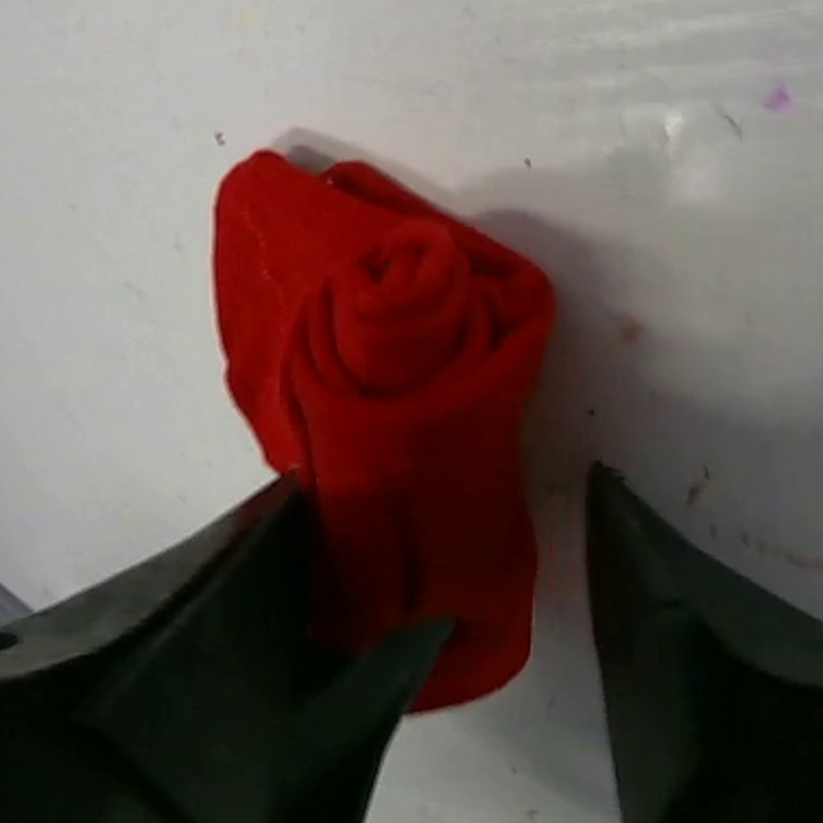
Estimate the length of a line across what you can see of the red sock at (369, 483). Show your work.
Physical span: about 8.0 cm
Edges: (357, 651), (391, 181)
Span in the image = sqrt((391 - 357)^2 + (651 - 181)^2) = 471 px
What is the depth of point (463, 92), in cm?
13.4
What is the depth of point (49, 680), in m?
0.06
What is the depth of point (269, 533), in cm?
11.7
